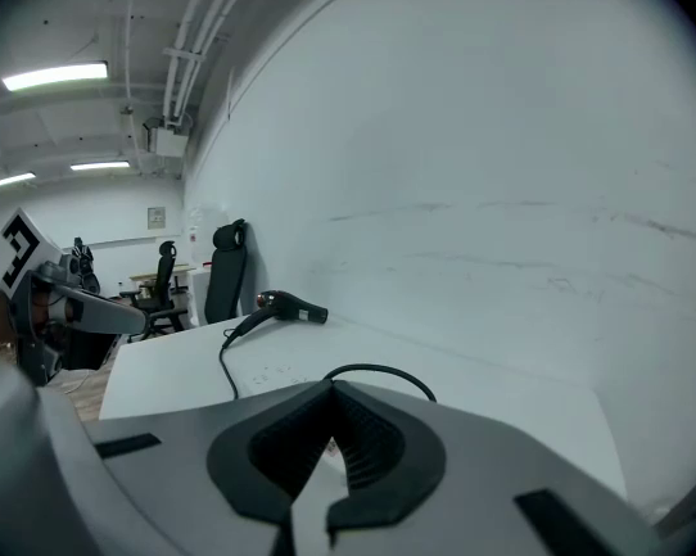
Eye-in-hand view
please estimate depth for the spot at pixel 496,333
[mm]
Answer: 322 millimeters
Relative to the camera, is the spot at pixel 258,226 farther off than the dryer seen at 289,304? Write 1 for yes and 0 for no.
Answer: 1
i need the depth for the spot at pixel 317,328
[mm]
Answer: 524 millimeters
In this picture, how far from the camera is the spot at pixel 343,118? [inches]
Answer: 19 inches
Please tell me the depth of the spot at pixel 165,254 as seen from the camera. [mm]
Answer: 1629 millimeters
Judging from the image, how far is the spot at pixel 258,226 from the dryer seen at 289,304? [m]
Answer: 0.57 meters
